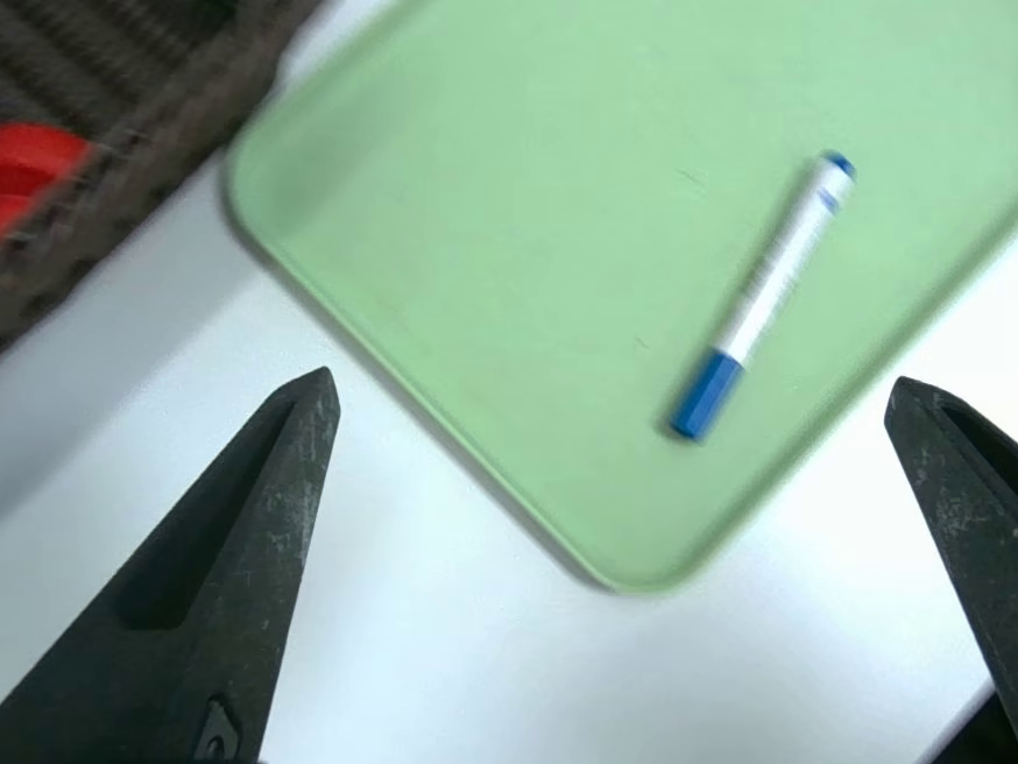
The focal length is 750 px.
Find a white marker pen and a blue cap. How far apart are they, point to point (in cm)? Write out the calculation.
White marker pen: pixel (831, 182), depth ≈ 33.3 cm
Blue cap: pixel (691, 423), depth ≈ 32.3 cm
Offset in the image plane ≈ 12.5 cm
Depth offset = 33.3 − 32.3 = 1.0 cm
Total distance = √(offset in the image plane² + depth offset²) = √(12.5² + 1.0²) = 12.5 cm
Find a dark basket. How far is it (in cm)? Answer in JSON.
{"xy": [142, 73], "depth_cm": 31.5}
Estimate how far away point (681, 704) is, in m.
0.332
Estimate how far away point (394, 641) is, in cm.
32.3
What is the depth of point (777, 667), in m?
0.337
